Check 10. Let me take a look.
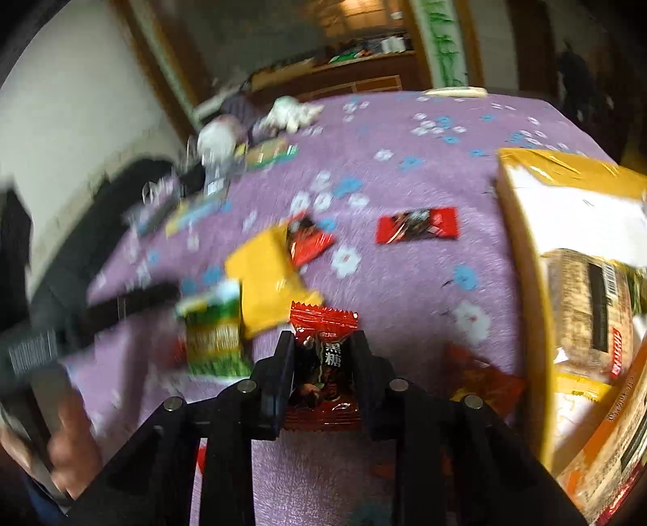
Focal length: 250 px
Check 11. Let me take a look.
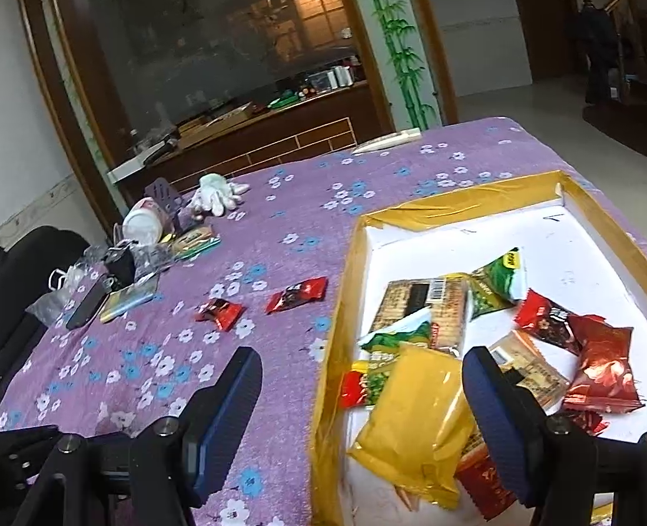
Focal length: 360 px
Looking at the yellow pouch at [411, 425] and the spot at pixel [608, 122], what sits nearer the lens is the yellow pouch at [411, 425].
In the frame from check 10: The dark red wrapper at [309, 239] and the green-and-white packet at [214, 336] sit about 103 mm from each other.
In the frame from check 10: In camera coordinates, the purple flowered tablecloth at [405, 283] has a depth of 158 mm.
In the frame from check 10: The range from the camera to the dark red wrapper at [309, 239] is 197 mm.
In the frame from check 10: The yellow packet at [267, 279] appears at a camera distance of 161 mm.
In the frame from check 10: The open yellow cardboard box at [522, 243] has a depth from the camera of 121 mm.
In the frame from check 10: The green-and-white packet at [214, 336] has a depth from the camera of 156 mm.
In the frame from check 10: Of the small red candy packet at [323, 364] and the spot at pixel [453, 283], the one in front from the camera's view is the small red candy packet at [323, 364].
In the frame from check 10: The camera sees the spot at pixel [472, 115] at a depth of 289 mm.
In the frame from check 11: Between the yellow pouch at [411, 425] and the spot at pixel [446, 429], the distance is 18 mm.
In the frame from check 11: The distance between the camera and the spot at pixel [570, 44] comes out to 3259 mm.
